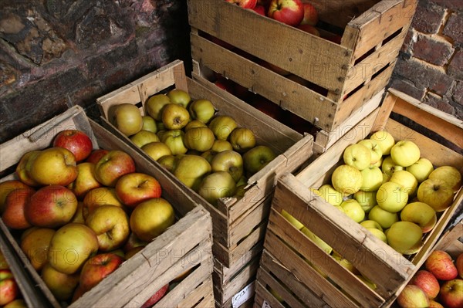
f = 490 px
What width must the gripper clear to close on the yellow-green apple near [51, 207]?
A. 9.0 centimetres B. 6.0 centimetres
A
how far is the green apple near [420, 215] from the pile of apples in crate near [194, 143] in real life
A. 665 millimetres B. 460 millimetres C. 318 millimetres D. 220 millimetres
B
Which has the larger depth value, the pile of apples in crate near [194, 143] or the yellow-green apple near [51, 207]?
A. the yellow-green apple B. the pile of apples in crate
B
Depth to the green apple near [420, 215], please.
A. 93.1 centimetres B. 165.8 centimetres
A
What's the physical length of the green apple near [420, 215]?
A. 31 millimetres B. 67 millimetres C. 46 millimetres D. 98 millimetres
B
